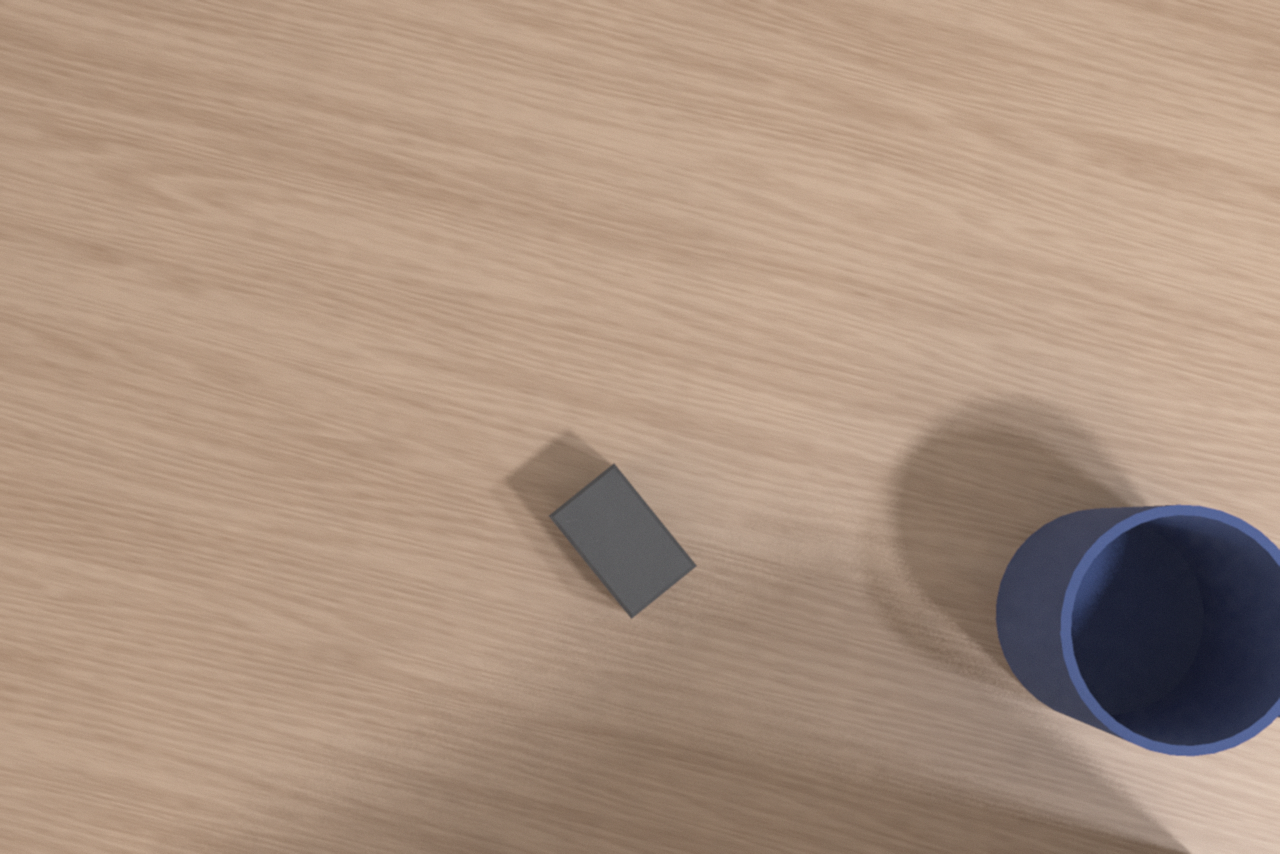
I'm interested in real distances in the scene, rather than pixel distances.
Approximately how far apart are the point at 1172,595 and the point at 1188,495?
35 millimetres

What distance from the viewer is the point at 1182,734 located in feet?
1.755

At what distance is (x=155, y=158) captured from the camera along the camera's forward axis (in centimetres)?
60.9

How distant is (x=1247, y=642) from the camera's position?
555mm

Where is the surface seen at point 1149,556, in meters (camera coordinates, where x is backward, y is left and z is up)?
(-0.600, -0.172, -0.044)

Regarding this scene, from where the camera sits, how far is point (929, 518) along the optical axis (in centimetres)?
60.4

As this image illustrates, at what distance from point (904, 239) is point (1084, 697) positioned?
17.6 centimetres

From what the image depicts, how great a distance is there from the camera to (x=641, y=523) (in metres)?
0.570

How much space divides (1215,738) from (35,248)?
41.3 cm

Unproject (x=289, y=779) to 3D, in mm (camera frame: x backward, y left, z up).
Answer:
(-597, 118, -118)

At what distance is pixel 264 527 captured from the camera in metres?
0.602

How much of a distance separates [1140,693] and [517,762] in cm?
21.1

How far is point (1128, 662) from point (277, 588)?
0.288m

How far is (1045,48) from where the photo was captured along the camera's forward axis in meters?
0.614

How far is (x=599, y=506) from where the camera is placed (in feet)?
1.872

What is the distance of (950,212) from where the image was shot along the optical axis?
24.02 inches

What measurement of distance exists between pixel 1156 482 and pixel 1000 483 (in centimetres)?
5.3

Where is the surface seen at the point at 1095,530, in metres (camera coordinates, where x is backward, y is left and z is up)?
(-0.529, -0.136, -0.031)
